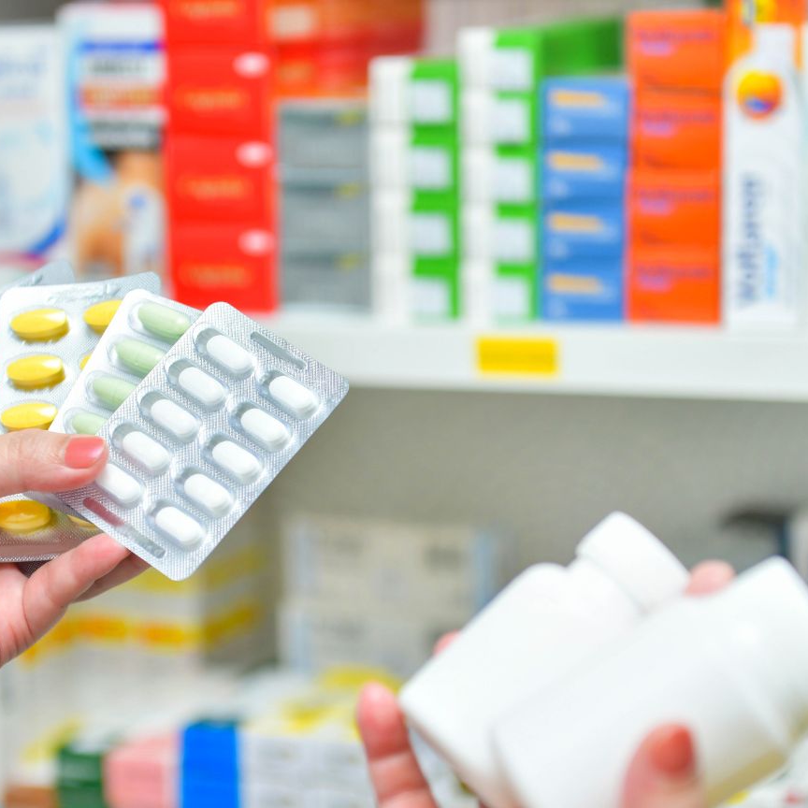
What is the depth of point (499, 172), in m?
1.288
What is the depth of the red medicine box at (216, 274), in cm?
135.2
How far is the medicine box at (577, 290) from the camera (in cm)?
129.2
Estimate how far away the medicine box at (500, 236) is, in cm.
129.4
